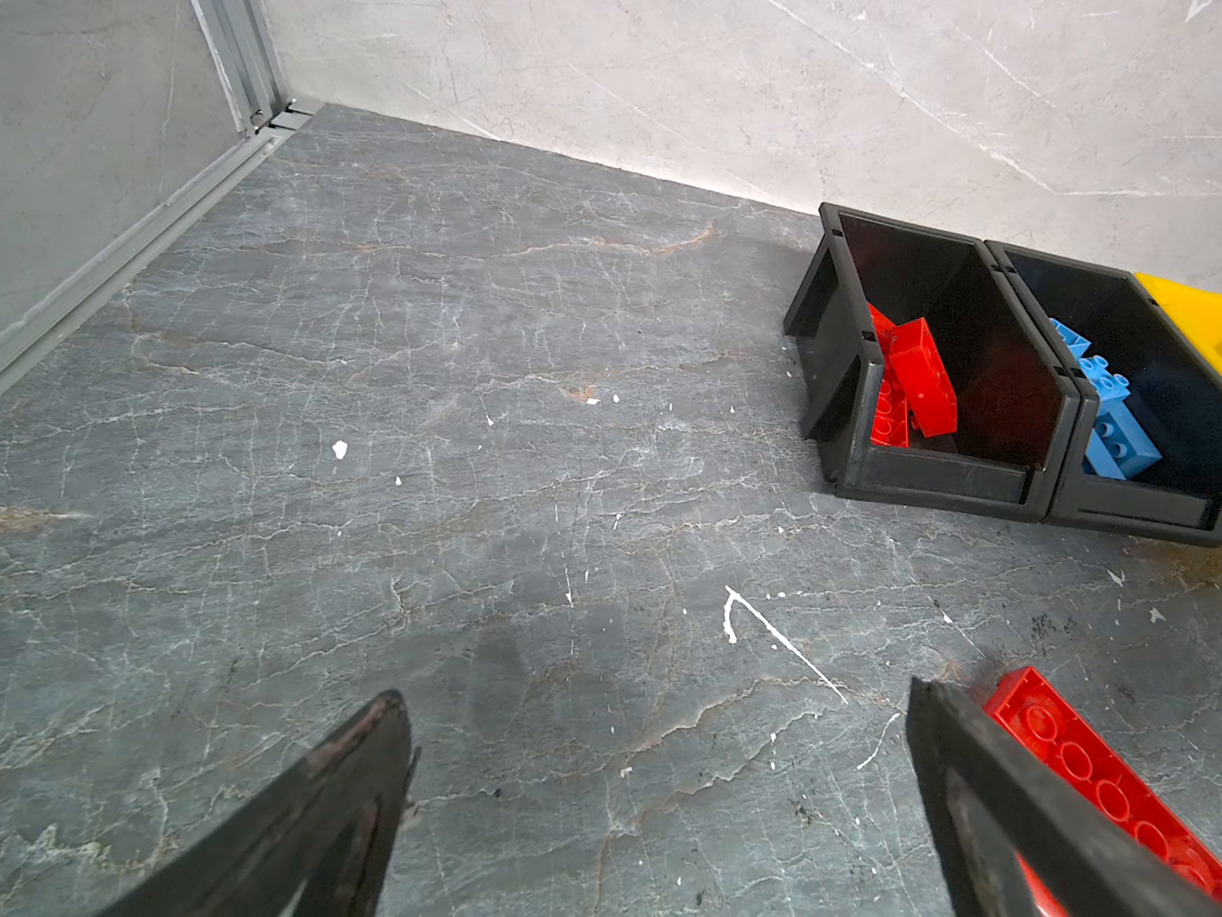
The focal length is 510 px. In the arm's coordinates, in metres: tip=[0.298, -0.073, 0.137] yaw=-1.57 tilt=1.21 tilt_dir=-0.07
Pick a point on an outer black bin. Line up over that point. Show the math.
Outer black bin: at (929, 275)
Going straight down, the gripper lands at: (597, 830)
Offset right in the picture ≈ 0.204 m
Offset up in the picture ≈ 0.295 m
Picture right, in the arm's axes = (cos(yaw), sin(yaw)) = (cos(-1.57), sin(-1.57)) = (0.001, -1.000)
Picture up, in the arm's axes = (-sin(yaw), cos(yaw)) = (1.000, 0.001)
Move = offset right × picture right + offset up × picture up = 0.204 × (0.001, -1.000) + 0.295 × (1.000, 0.001) = (0.295, -0.204) m
New position = tip + move = (0.298, -0.073) + (0.295, -0.204) = (0.593, -0.277) m
Length of the move = √(0.295² + (-0.204)²) = 0.359 m
Lined up to begin with (within 0.02 m)? 0.359 ≥ 0.02, so no
